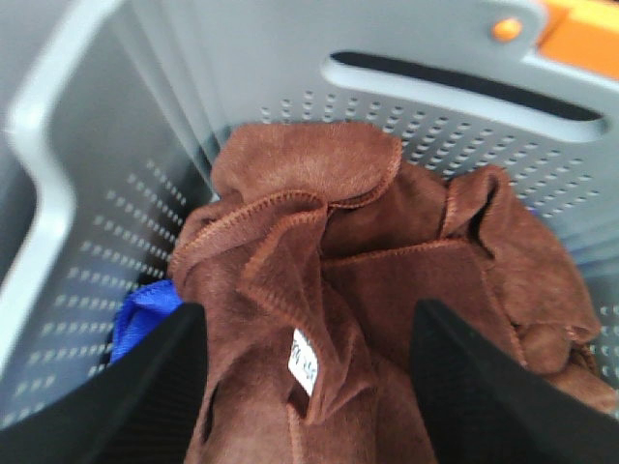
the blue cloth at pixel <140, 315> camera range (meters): 0.231
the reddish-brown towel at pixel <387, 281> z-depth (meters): 0.242
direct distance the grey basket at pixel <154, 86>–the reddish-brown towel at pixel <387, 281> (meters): 0.142
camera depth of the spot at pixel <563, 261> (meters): 0.244
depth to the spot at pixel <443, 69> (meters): 0.185
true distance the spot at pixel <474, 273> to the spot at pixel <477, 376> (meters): 0.162
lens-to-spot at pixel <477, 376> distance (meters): 0.083
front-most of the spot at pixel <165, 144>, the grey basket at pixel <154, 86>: grey basket at pixel <154, 86>
